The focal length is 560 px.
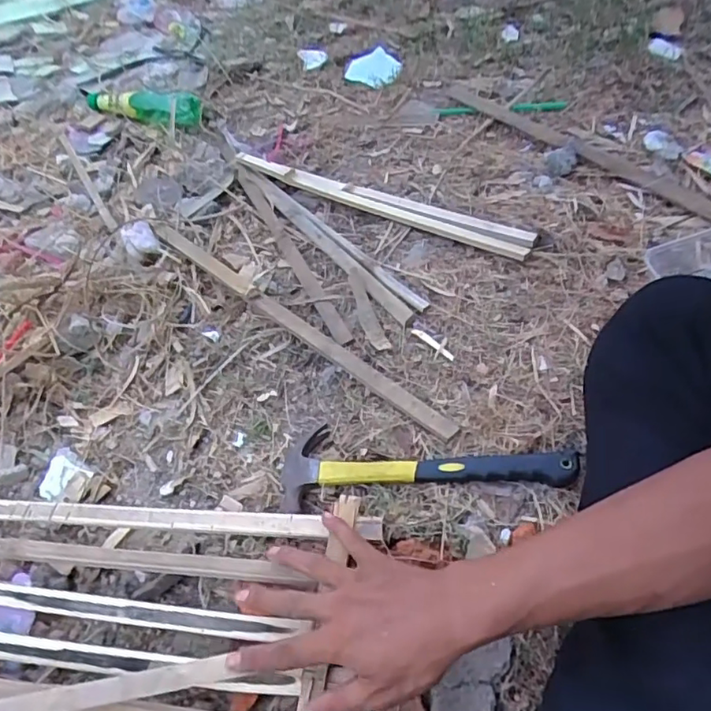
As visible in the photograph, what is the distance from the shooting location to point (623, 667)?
1.212 feet

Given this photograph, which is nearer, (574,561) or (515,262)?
(574,561)

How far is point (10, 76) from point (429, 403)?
117.5cm

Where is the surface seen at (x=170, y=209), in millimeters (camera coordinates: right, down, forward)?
(-268, -212, 809)

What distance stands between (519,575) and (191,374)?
0.420 meters

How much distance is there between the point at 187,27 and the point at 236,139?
0.472 m

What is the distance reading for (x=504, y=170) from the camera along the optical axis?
784mm

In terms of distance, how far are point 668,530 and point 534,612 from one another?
3.72 inches

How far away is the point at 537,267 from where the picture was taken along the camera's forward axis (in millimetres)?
656

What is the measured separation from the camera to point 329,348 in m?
0.621

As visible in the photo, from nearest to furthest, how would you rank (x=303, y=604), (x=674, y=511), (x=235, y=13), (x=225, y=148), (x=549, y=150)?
(x=674, y=511), (x=303, y=604), (x=549, y=150), (x=225, y=148), (x=235, y=13)

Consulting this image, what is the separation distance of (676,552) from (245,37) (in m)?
1.271

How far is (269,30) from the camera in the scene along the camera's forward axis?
4.022ft

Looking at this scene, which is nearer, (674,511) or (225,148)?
(674,511)

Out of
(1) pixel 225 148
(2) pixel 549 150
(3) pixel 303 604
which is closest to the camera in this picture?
(3) pixel 303 604

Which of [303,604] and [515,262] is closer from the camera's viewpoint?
[303,604]

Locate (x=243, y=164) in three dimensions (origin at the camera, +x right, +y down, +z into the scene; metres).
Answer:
(-0.178, -0.303, 0.884)

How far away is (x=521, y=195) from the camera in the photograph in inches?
29.26

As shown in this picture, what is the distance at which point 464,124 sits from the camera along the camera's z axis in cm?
87.0

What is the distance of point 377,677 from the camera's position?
0.365 meters

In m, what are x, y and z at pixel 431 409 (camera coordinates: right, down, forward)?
(0.076, 0.054, 0.555)

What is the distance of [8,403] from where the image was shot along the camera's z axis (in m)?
0.630

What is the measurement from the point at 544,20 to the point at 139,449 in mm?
1029
